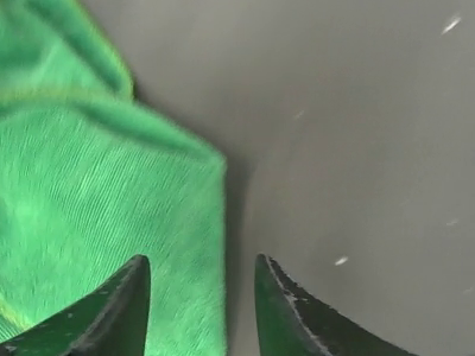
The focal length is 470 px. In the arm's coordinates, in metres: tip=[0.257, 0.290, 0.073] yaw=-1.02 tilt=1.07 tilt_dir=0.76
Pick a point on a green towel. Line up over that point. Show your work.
Green towel: at (8, 172)
Going straight down, the gripper lands at: (252, 270)
Error right in the picture ≈ -0.089 m
Error up in the picture ≈ 0.039 m
Picture right, in the arm's axes = (cos(yaw), sin(yaw)) = (cos(-1.02), sin(-1.02)) = (0.523, -0.852)
Picture up, in the arm's axes = (-sin(yaw), cos(yaw)) = (0.852, 0.523)
Move = error right × picture right + error up × picture up = -0.089 × (0.523, -0.852) + 0.039 × (0.852, 0.523) = (-0.013, 0.096) m
New position = tip + move = (0.257, 0.290) + (-0.013, 0.096) = (0.244, 0.386) m
Length of the move = √((-0.013)² + 0.096²) = 0.097 m
Lined up to begin with (within 0.02 m)? 0.097 ≥ 0.02, so no
